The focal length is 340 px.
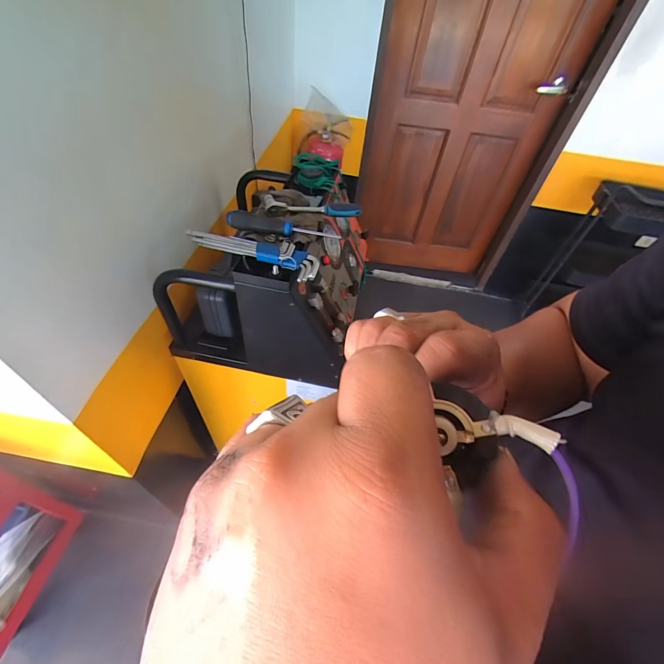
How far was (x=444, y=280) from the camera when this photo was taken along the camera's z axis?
200.1 cm

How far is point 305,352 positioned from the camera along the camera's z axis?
2.054 feet

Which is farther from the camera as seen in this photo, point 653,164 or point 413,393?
point 653,164

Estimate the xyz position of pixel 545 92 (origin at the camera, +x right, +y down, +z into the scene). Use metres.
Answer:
(0.839, -0.939, 1.315)

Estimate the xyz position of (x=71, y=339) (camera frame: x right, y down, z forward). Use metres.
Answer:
(-0.617, 0.018, 0.793)

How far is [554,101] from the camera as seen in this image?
1.408 m

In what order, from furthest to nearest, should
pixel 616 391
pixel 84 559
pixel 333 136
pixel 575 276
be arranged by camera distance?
1. pixel 575 276
2. pixel 333 136
3. pixel 84 559
4. pixel 616 391

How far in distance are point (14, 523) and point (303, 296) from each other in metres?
1.100

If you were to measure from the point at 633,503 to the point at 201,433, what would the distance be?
1.022m

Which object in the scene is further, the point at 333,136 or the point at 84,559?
the point at 333,136

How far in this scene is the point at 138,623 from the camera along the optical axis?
3.334 ft

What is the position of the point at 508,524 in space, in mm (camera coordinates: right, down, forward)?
(50, 55, 95)

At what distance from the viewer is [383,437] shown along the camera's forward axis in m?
0.071

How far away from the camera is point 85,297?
0.773 meters

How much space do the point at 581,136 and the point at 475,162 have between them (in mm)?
411

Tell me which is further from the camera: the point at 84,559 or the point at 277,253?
the point at 84,559

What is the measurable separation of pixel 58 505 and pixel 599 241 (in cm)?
226.5

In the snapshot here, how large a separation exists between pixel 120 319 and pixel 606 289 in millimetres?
928

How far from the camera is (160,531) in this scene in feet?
3.658

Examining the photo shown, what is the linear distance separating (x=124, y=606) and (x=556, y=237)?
237.4 centimetres

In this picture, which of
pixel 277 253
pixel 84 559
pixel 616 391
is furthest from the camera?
pixel 84 559

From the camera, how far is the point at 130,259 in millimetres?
759

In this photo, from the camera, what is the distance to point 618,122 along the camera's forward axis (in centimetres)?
133.5
